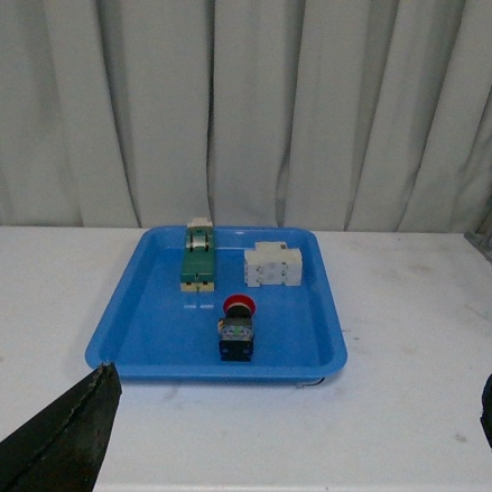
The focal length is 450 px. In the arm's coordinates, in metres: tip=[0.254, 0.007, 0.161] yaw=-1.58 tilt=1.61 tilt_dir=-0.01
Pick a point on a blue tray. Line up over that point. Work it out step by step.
Blue tray: at (154, 335)
Going straight down, the gripper lands: below the picture
Offset right in the picture ≈ -0.119 m
Offset up in the picture ≈ 0.350 m
Picture right, in the arm's axes = (cos(yaw), sin(yaw)) = (cos(-1.58), sin(-1.58)) = (-0.009, -1.000)
Picture up, in the arm's axes = (-sin(yaw), cos(yaw)) = (1.000, -0.009)
Move = offset right × picture right + offset up × picture up = -0.119 × (-0.009, -1.000) + 0.350 × (1.000, -0.009) = (0.351, 0.116) m
Target = tip + move = (0.254, 0.007) + (0.351, 0.116) = (0.605, 0.123) m
Distance to move = √(0.351² + 0.116²) = 0.370 m
Lined up before moving (within 0.02 m)? 0.370 ≥ 0.02, so no
